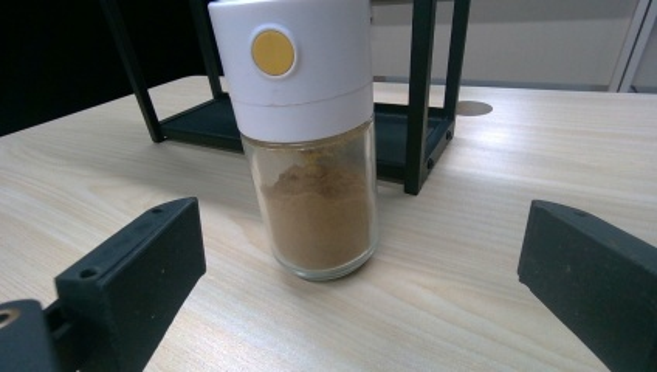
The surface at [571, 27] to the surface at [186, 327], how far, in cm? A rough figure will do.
132cm
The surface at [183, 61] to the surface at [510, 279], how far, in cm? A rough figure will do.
105cm
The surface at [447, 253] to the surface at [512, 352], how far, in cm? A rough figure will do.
5cm
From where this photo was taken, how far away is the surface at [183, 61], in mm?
969mm
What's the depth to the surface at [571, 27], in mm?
1024mm
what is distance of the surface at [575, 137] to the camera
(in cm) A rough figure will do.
24cm
